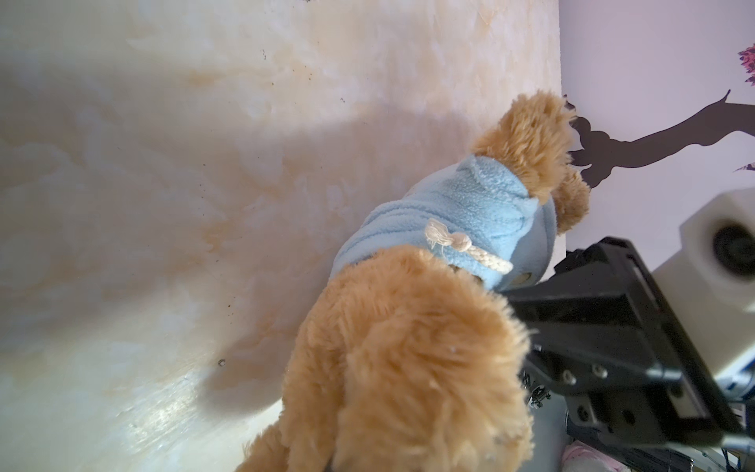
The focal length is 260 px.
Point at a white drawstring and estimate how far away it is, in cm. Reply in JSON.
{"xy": [470, 249], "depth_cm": 11.8}
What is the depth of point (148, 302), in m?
0.119
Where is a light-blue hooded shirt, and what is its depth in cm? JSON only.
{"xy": [470, 212], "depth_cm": 13.1}
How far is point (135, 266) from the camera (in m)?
0.116
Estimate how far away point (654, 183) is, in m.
0.533
